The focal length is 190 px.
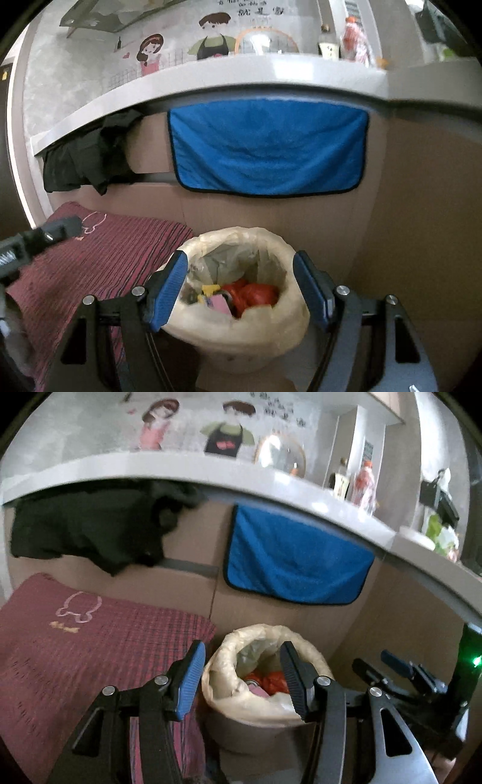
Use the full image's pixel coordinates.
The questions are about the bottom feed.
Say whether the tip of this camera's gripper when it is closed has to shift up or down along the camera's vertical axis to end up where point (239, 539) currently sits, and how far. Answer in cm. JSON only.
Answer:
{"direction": "up", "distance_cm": 13.8}

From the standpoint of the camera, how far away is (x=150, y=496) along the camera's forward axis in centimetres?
23.2

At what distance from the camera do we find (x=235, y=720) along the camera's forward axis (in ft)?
0.794

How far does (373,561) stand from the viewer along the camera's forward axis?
0.379 m

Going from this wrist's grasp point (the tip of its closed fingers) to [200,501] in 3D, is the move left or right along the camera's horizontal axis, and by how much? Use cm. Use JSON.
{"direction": "left", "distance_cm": 6.3}

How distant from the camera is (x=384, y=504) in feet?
1.852

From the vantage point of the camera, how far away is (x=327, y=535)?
34.0 centimetres

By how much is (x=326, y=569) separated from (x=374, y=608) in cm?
19.7

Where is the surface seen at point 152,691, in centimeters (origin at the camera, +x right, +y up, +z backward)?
(-3.9, -4.2, -6.6)

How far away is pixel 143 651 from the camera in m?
0.281

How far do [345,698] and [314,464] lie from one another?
1007 millimetres

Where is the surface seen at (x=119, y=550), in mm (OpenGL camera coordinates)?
(-218, 80, -272)

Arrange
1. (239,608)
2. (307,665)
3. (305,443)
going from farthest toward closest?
(305,443)
(239,608)
(307,665)

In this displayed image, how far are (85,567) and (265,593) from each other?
0.442 m

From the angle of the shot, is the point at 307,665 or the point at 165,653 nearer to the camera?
the point at 307,665

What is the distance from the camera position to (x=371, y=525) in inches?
12.41

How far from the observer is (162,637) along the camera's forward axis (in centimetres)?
32.6

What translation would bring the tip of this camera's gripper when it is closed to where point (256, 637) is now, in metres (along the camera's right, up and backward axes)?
(0.032, -0.058, -0.272)

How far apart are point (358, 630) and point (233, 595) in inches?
14.57

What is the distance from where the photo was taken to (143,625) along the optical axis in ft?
1.095

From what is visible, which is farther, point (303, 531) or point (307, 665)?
point (303, 531)

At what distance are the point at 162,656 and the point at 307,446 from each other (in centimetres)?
103.9

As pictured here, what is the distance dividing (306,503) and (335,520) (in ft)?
0.240

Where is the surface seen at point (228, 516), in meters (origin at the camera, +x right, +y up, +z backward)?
(-0.024, 0.146, -0.320)

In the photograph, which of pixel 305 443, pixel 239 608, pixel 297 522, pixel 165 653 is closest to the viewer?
pixel 165 653

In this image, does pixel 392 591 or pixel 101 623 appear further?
pixel 392 591

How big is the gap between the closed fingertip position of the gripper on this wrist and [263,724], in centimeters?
19.2
